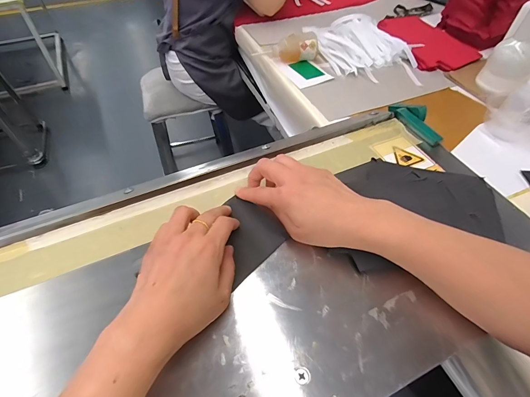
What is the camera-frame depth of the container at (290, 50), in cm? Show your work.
Edge pixels: (268, 52), (318, 45)
Physical size across the view ≈ 12.9 cm
Size in pixels = √((318 − 268)² + (52 − 45)²) = 50 px
Focal length ≈ 310 px
Distance from the camera = focal length × physical size ÷ size in pixels = 310 × 12.9 ÷ 50 = 80.0 cm
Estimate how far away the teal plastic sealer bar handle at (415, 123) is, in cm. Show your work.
Edge pixels: (395, 104), (439, 144)
Physical size across the view ≈ 8.7 cm
Size in pixels = √((439 − 395)² + (144 − 104)²) = 59 px
Distance from the camera = focal length × physical size ÷ size in pixels = 310 × 8.7 ÷ 59 = 45.7 cm
